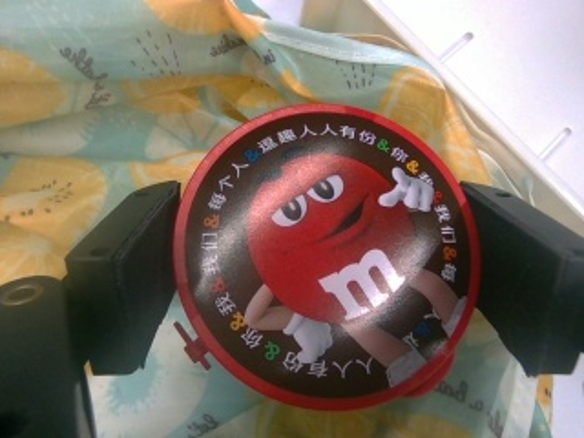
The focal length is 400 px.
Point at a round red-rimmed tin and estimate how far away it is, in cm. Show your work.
Pixel: (329, 263)
Edge pixels: (176, 257), (479, 257)
Apparent size = 479 - 176 = 303 px
True size ≈ 6.6 cm
Depth = focal length × true size / apparent size = 400 × 6.6 / 303 = 8.7 cm
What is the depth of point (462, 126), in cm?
10.9
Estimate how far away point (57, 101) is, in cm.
13.0
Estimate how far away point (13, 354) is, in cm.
5.5
